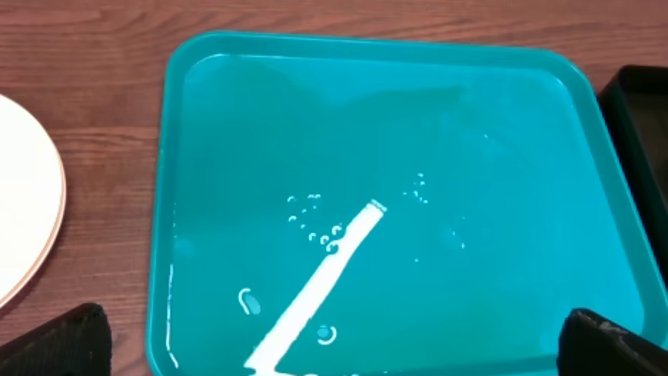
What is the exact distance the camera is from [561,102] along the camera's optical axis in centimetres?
46.8

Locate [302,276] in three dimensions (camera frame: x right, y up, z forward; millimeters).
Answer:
(-24, -66, 355)

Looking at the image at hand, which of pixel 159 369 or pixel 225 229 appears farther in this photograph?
pixel 225 229

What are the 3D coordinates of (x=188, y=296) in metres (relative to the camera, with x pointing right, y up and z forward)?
(-0.104, -0.077, 0.334)

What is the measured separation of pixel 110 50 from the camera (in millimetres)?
399

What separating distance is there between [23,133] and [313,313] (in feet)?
0.810

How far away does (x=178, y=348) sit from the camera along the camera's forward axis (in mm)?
320

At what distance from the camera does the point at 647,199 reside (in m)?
0.416

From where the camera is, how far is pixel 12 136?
0.330 m

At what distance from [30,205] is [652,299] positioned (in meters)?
0.495

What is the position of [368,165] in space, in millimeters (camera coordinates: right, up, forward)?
(29, 20, 400)

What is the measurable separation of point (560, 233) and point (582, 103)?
0.145m

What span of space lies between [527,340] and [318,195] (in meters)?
0.200

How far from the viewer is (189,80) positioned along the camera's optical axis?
39.8cm

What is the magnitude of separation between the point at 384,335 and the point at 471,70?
0.272 metres

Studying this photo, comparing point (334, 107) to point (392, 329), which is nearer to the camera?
point (392, 329)

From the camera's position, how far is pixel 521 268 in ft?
1.280

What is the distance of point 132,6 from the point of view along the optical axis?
0.421m

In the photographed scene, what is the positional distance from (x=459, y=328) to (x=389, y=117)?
0.187m

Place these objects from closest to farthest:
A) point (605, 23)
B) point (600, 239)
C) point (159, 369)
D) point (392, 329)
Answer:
point (159, 369)
point (392, 329)
point (600, 239)
point (605, 23)

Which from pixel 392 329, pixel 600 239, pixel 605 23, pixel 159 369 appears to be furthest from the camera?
pixel 605 23

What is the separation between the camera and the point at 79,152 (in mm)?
361

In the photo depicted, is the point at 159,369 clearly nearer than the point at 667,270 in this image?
Yes
